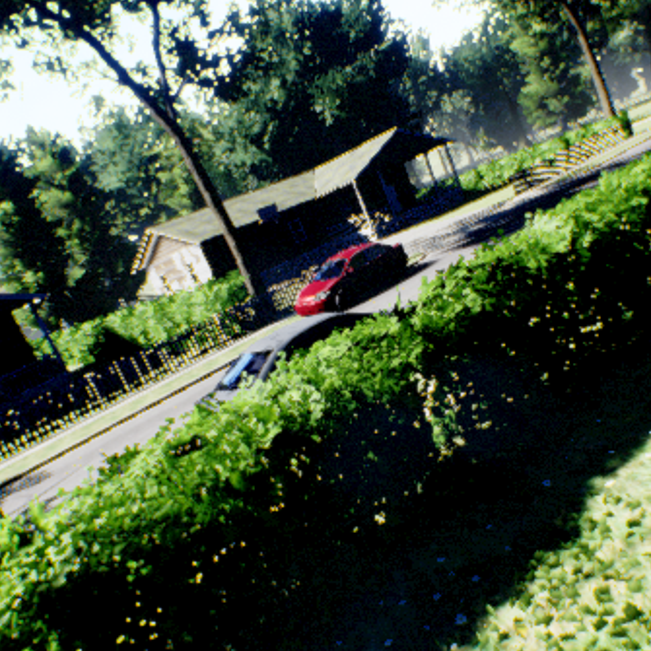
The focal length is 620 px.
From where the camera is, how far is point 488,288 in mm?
6905

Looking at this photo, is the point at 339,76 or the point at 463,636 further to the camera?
the point at 339,76

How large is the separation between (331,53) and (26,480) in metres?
53.5

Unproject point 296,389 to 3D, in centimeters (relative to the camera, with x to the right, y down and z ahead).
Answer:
(-25, 59, 573)

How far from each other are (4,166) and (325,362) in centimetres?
7008

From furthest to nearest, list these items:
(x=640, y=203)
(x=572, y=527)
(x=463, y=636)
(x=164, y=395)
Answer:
(x=164, y=395) → (x=640, y=203) → (x=572, y=527) → (x=463, y=636)

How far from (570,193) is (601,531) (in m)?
24.8

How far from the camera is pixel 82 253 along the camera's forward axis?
7534 centimetres

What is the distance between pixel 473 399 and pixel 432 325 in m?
1.00

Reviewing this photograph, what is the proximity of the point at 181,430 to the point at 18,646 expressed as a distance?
6.98 ft

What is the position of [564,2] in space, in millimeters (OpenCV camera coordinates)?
(16917, -22672, 43308)

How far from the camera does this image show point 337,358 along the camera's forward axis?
6.06m

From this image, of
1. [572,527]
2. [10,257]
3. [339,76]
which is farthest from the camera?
[10,257]

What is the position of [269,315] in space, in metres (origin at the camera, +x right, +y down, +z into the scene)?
(-2.34, -0.40, 26.97)

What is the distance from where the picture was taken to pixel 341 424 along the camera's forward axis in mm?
5426

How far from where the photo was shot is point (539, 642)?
4251mm

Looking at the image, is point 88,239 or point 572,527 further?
point 88,239

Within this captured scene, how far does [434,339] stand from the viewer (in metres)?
6.24

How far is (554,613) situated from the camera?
4445mm

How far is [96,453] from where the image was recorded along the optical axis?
1565cm

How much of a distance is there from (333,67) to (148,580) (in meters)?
63.1

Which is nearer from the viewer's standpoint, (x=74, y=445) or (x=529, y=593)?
(x=529, y=593)

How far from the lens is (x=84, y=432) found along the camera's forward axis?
18385 mm
